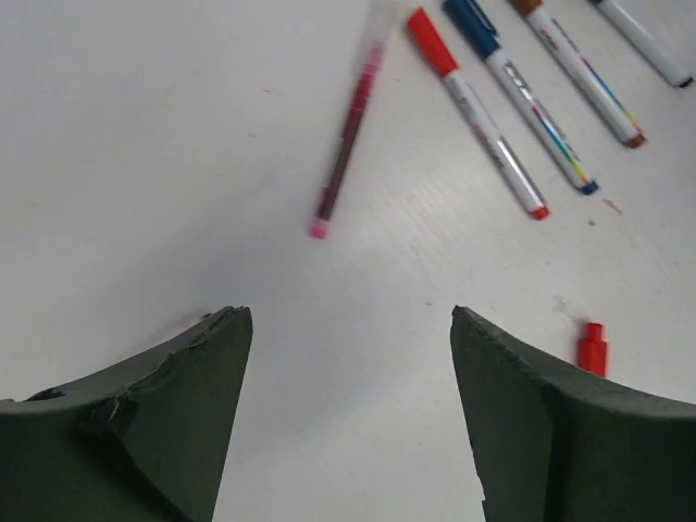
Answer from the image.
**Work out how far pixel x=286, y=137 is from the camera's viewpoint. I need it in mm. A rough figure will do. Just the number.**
248

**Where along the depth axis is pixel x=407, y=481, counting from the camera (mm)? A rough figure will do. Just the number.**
267

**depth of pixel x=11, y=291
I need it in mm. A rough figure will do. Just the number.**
251

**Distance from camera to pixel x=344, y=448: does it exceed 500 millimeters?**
No

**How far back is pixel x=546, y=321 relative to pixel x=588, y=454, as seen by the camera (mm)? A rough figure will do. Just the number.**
200

